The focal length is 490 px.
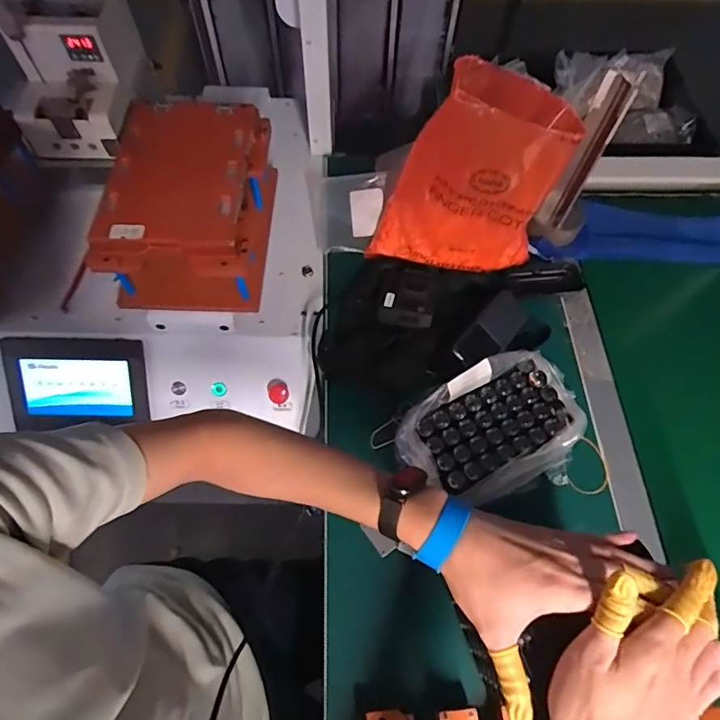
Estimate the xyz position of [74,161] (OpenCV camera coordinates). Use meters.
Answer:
(-0.412, -0.286, 0.699)

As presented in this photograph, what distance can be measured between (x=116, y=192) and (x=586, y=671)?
64.5cm

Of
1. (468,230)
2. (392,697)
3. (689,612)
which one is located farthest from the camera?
(468,230)

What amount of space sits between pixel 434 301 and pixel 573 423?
9.22 inches

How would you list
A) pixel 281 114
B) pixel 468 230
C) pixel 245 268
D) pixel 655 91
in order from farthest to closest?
pixel 655 91 > pixel 281 114 > pixel 468 230 > pixel 245 268

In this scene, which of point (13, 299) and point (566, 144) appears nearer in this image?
point (566, 144)

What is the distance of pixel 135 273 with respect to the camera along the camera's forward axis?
23.42 inches

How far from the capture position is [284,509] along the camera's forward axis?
113.2 centimetres

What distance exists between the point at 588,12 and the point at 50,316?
1570 millimetres

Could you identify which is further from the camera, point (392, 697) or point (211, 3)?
point (211, 3)

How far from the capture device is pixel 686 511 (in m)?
0.880

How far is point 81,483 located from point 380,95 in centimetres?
151.9

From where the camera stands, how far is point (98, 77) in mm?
651

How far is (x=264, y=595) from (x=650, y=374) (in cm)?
84.4

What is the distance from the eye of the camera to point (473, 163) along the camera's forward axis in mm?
560

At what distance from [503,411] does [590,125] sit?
36.9cm

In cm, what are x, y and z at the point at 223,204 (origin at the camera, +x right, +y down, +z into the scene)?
(-16.7, -19.1, 59.5)

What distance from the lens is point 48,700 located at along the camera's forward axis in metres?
0.258

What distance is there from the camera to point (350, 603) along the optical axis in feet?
1.745

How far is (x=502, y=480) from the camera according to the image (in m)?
0.559

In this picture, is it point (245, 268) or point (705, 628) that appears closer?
point (705, 628)

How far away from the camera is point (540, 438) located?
0.583 meters

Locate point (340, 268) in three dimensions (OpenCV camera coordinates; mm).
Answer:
(-29, -137, 731)
